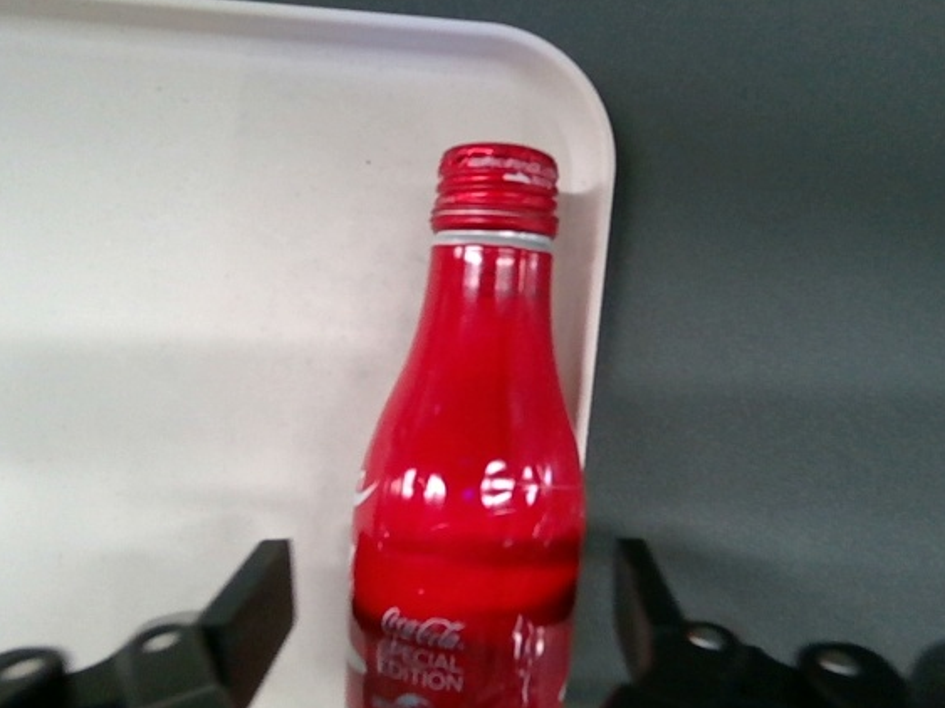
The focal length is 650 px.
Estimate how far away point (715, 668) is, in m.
0.092
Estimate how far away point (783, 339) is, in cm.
17.7
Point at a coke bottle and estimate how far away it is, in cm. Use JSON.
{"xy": [479, 490], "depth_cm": 13.5}
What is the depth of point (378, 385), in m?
0.178
